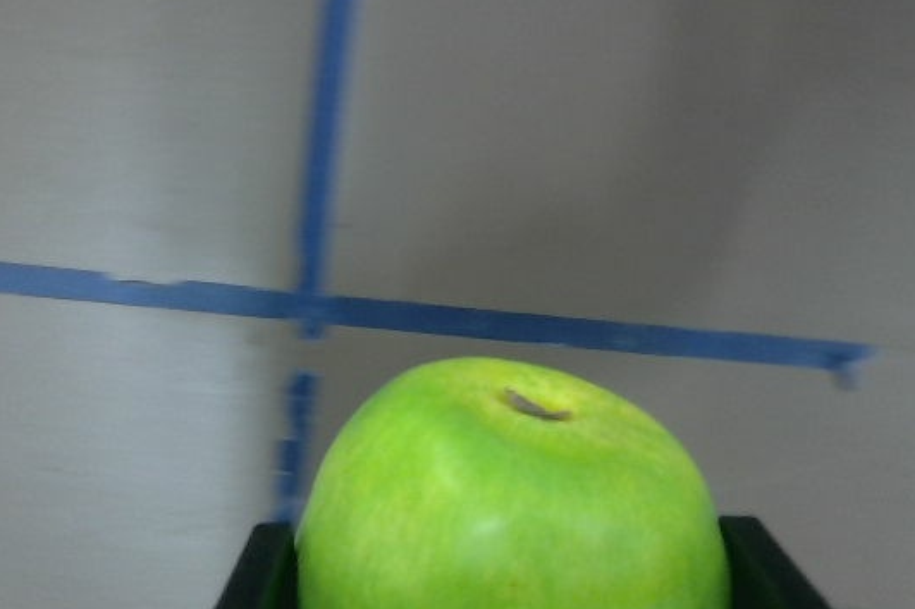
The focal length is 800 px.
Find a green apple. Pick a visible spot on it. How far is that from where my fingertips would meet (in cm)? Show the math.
Where the fingertips would meet: at (501, 545), depth: about 16.0 cm
Green apple: at (506, 518), depth: about 13.3 cm
Ahead = object depth - fingertip depth = 13.3 - 16.0 = -2.7 cm
Right of the fingertips: about -0.1 cm
Down from the fingertips: about -1.4 cm
Distance = sqrt(ahead^2 + right^2 + down^2) = sqrt((-2.7)^2 + (-0.1)^2 + (-1.4)^2) = 3.0 cm
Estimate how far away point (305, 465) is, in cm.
27.1
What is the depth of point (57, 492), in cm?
27.2
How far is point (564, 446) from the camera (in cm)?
14.4
